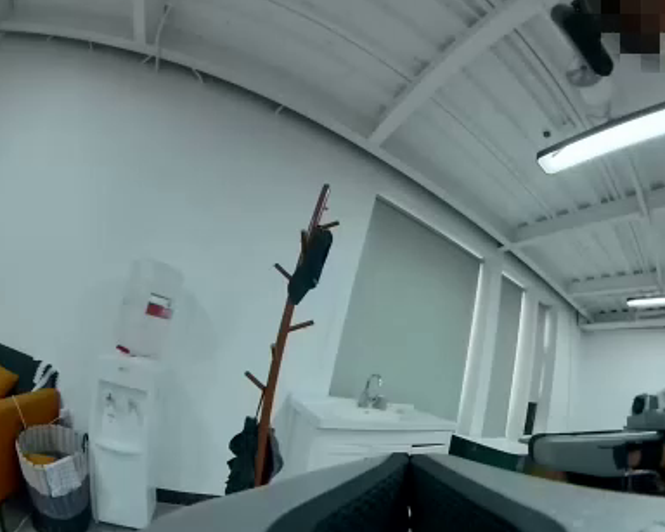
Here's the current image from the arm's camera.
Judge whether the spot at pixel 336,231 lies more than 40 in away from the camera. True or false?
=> True.
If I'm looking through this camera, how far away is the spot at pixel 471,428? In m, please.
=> 2.025 m.
